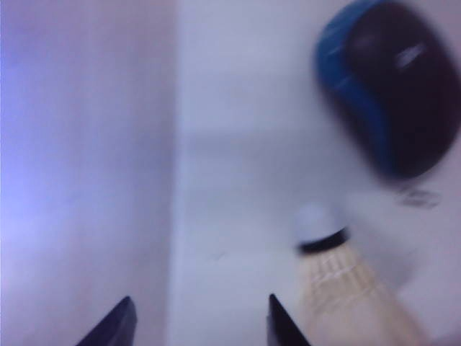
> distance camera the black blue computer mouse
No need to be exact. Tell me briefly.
It's roughly 149 mm from the lens.
